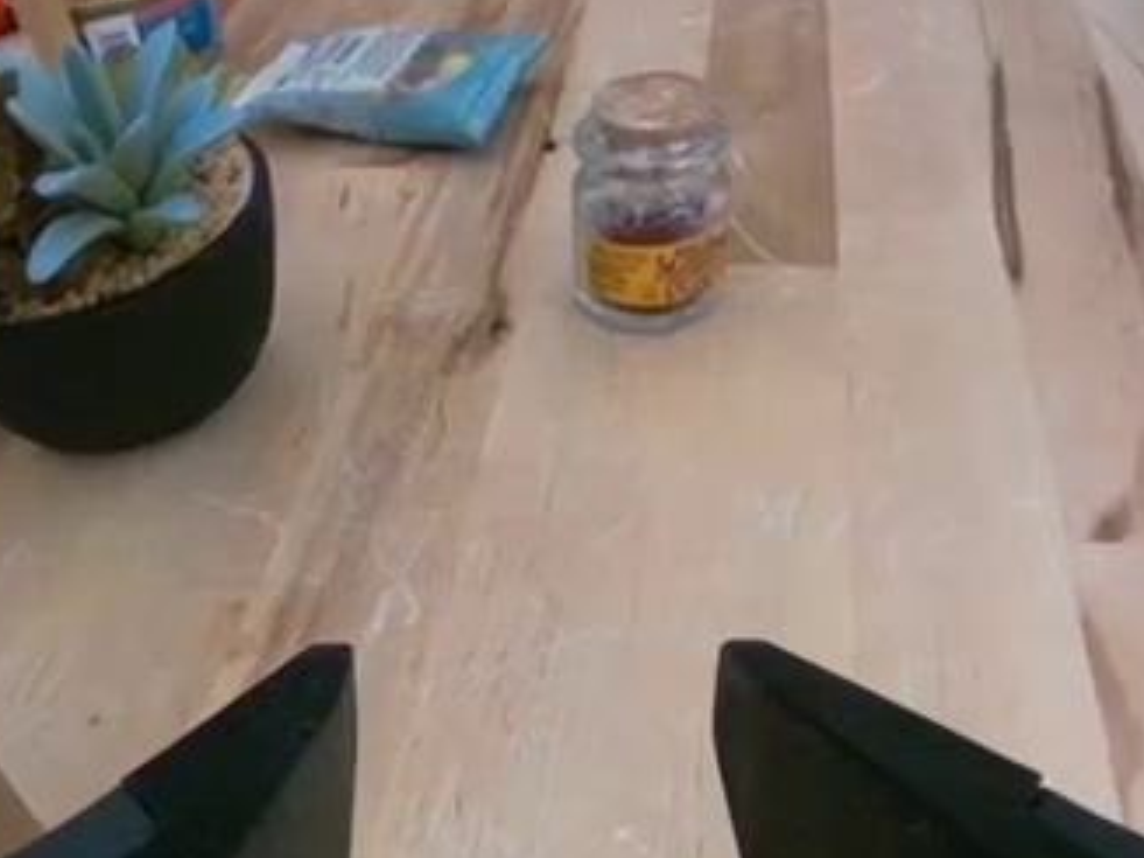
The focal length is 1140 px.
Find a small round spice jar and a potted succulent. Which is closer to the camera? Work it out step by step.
Small round spice jar: pixel (648, 134), depth ≈ 28.2 cm
Potted succulent: pixel (1, 197), depth ≈ 24.2 cm
Comparison: 24.2 < 28.2
Closer: potted succulent
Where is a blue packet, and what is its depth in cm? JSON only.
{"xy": [390, 82], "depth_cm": 40.3}
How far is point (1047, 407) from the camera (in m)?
0.275
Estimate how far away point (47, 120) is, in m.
0.236
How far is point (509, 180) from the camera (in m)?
0.388
